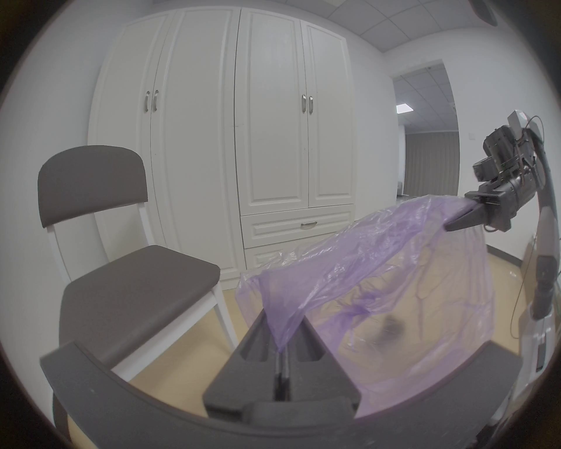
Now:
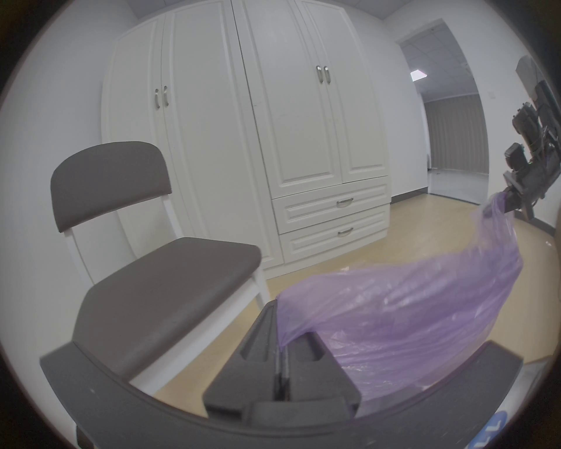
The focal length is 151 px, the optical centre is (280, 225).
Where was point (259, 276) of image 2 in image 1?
[217, 290]
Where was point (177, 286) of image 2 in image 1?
[150, 294]
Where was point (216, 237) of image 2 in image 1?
[184, 245]
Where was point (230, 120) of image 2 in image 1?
[212, 137]
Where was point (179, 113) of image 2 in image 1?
[165, 121]
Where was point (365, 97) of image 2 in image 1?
[343, 130]
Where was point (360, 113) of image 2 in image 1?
[335, 145]
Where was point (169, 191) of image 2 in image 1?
[145, 199]
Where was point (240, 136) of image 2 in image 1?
[219, 153]
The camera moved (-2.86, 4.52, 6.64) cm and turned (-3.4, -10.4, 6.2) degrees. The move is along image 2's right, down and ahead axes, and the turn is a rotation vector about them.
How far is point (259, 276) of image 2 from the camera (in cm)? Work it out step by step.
In image 1: (217, 290)
Lens distortion: too large to triangulate
Estimated depth ≈ 29.3 cm
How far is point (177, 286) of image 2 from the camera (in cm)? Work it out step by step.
In image 1: (150, 294)
Lens distortion: too large to triangulate
Estimated depth ≈ 19.4 cm
